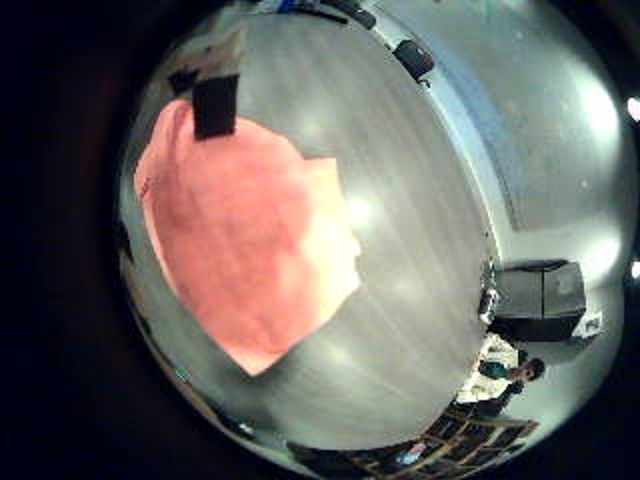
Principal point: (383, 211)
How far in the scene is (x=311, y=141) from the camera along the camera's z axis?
23.5 cm

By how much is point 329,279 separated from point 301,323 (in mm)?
63

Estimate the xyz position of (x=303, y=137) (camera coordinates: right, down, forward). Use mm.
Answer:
(-142, -130, 226)

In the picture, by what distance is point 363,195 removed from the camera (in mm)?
284

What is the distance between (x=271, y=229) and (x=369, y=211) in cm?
17.7

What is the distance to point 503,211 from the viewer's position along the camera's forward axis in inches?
59.19

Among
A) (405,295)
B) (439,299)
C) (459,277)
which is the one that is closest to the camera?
(405,295)

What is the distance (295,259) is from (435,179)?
46.0 centimetres

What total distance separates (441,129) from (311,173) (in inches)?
27.66

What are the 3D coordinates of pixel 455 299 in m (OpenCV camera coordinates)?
(0.229, 0.283, 0.413)

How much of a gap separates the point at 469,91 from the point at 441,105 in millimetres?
357

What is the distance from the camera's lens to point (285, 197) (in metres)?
0.156

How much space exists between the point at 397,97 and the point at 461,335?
908 millimetres

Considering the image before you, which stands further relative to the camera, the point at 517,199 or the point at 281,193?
the point at 517,199

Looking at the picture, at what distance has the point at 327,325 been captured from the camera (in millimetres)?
182

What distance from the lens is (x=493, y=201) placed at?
1.546m

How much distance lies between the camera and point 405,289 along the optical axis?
0.972 ft

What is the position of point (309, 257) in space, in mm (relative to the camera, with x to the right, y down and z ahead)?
(-86, 52, 156)

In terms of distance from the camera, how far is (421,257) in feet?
1.149

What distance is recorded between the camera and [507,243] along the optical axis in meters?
1.601

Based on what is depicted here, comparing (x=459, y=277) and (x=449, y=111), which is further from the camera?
(x=449, y=111)

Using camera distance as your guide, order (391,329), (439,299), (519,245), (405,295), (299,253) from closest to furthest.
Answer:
(299,253)
(391,329)
(405,295)
(439,299)
(519,245)

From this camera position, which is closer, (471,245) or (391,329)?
(391,329)
